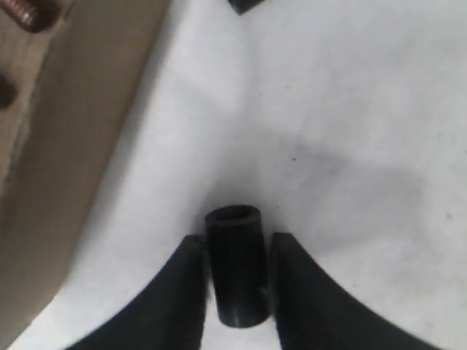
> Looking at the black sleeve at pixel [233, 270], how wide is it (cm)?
~1.7 cm
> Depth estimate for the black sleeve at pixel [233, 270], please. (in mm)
~107 mm
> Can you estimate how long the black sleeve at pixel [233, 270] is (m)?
~0.037 m
